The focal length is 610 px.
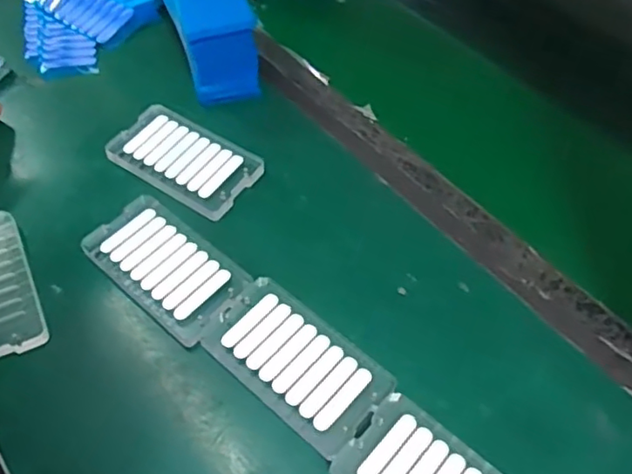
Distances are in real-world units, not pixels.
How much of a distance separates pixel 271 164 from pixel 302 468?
25.5 centimetres

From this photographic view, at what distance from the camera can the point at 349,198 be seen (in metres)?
0.500

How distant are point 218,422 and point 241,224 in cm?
15.7

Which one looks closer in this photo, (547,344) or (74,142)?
(547,344)

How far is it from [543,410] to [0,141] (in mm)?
492

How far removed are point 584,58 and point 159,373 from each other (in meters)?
0.477

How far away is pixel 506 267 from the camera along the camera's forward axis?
468 mm

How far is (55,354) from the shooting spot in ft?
1.337

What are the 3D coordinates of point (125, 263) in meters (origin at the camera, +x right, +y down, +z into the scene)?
(-0.143, 0.020, 0.446)

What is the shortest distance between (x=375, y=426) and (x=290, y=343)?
7.7 cm

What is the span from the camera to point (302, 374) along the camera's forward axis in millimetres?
400

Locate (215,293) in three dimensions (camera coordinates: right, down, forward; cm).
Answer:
(-7.3, 4.1, 43.5)

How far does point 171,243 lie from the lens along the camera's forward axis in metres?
0.456

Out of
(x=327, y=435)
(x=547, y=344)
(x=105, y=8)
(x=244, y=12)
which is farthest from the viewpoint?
(x=105, y=8)

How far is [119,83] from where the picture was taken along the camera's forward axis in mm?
588

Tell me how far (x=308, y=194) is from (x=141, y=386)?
7.97 inches

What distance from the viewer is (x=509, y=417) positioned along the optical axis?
0.405 meters

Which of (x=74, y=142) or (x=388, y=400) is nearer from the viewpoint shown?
(x=388, y=400)

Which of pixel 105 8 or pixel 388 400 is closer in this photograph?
pixel 388 400

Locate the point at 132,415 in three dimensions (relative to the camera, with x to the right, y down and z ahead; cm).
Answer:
(-12.1, 11.7, 38.9)

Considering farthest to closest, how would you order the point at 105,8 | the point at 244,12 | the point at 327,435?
the point at 105,8, the point at 244,12, the point at 327,435

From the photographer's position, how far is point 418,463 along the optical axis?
37.0 centimetres

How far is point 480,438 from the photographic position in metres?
0.395
